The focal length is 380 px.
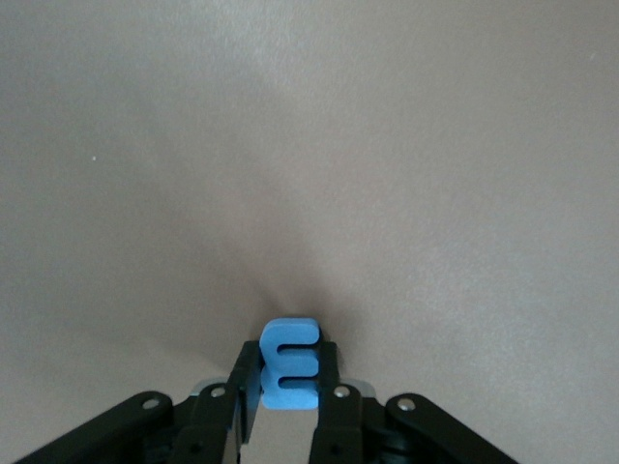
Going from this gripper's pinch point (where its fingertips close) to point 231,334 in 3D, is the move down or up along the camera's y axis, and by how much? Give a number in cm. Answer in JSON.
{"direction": "up", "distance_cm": 2.2}

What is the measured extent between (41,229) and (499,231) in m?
0.183

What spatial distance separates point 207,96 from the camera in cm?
14.3

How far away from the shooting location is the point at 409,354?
154 mm

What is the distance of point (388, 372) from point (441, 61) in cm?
12.6

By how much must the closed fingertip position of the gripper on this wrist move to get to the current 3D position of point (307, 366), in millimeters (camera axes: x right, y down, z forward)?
(8, -11, -19)

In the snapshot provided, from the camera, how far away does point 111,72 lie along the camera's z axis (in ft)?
0.466

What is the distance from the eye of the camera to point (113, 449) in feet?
0.307

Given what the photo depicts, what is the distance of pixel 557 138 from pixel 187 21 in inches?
5.91

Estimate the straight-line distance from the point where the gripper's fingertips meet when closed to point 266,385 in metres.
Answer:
0.019

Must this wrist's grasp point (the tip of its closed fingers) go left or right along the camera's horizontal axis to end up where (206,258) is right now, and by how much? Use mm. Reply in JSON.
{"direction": "left", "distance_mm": 32}

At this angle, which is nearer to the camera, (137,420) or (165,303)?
(137,420)

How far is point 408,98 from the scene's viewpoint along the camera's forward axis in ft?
0.473

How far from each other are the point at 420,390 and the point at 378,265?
5.6cm

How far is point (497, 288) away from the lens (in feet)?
0.498

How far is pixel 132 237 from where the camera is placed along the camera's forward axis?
0.487ft

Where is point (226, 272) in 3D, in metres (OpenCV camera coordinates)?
(-0.034, 0.014, 0.150)

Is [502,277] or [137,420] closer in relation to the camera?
[137,420]

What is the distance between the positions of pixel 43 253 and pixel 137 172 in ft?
0.167

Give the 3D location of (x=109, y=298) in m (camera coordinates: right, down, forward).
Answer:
(-0.082, 0.025, 0.151)

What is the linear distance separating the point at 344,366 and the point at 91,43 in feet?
0.528

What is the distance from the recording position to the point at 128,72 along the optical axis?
0.142 meters

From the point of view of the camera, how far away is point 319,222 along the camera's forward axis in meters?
0.149

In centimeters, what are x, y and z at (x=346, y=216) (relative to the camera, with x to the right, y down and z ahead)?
(1.4, -0.8, 14.8)
